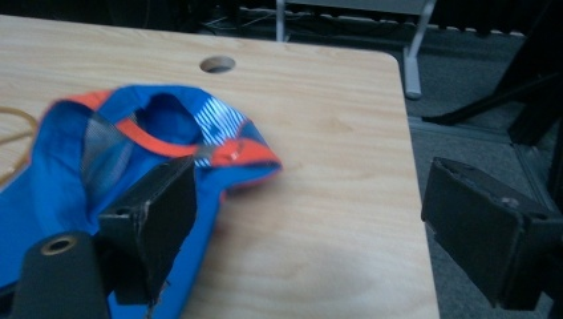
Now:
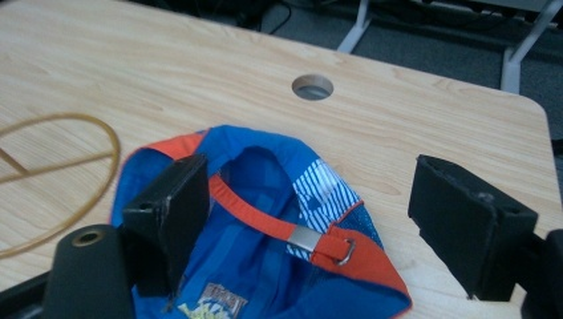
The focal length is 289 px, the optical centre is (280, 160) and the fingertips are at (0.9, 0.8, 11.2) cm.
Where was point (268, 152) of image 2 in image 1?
[173, 97]
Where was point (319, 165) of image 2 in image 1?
[213, 99]
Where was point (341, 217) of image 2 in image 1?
[236, 134]
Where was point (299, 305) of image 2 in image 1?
[201, 186]
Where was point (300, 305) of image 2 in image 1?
[202, 185]
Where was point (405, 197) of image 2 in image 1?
[296, 127]
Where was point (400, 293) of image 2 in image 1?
[274, 163]
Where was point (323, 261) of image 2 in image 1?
[220, 160]
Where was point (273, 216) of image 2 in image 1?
[183, 145]
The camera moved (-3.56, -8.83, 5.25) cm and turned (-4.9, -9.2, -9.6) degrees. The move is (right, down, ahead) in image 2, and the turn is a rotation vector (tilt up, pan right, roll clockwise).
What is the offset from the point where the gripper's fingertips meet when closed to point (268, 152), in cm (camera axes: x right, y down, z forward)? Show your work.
In image 1: (173, 97)
Lens distortion: small
Without the rotation = (173, 97) rotated by (4.9, 9.2, 9.6) degrees = (235, 61)
Parallax in y = 61 - 152 = -91 px
Pixels from centre = 61 - 160 = -99 px
Depth = (focal length × move down - pixels from centre × move ahead) / parallax = (289 × (-8.83) - (-99) × 5.25) / (-91) = (-2551.87 - (-519.75)) / (-91) = -2032.12 / (-91) = 22.3 cm
Right of the camera = (x - centre x) × depth / focal length = (268 - 280) × 22.3 / 289 = -0.9 cm
Down from the camera = (y - centre y) × depth / focal length = (152 - 160) × 22.3 / 289 = -0.6 cm
From the fingertips = (right, down, depth) - fingertips = (-0.9, -0.6, 22.3) - (0.9, 0.8, 11.2) = (-1.8, -1.4, 11.1) cm
Is that point where the fingertips would close? no
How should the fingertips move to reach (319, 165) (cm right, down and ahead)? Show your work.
In image 1: (213, 99)
Lens distortion: small
Without the rotation = (213, 99) rotated by (4.9, 9.2, 9.6) degrees = (272, 68)
Parallax in y = 68 - 165 = -97 px
Pixels from centre = 68 - 160 = -92 px
Depth = (focal length × move down - pixels from centre × move ahead) / parallax = (289 × (-8.83) - (-92) × 5.25) / (-97) = (-2551.87 - (-483)) / (-97) = -2068.87 / (-97) = 21.3 cm
Right of the camera = (x - centre x) × depth / focal length = (319 - 280) × 21.3 / 289 = 2.9 cm
Down from the camera = (y - centre y) × depth / focal length = (165 - 160) × 21.3 / 289 = 0.4 cm
From the fingertips = (right, down, depth) - fingertips = (2.9, 0.4, 21.3) - (0.9, 0.8, 11.2) = (2.0, -0.4, 10.1) cm
Is that point where the fingertips would close? no
